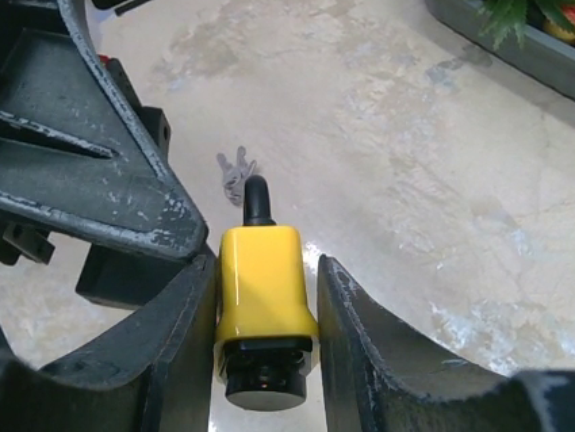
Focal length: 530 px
the spot at 347,339 vs the spot at 6,79, which is further away
(a) the spot at 6,79 (b) the spot at 347,339
(a)
Which has the larger depth value, the spot at 387,155 or the spot at 83,157?
(a) the spot at 387,155 (b) the spot at 83,157
(a)
Where along the depth axis is the spot at 80,77, counting from the camera?
(a) 9 centimeters (b) 16 centimeters
(b)
Let me know whether the spot at 558,15 is farther from the camera than 20 centimeters.
(a) Yes (b) No
(a)
Estimate the real-world distance between the spot at 6,79 and the spot at 558,15.
(a) 62 centimeters (b) 36 centimeters
(b)
What's the distance to the spot at 455,248 from the camera position?
(a) 12 centimeters (b) 26 centimeters (c) 38 centimeters (d) 17 centimeters
(c)
From the spot at 83,157, how far is the spot at 347,339?
(a) 5 centimeters (b) 10 centimeters
(b)
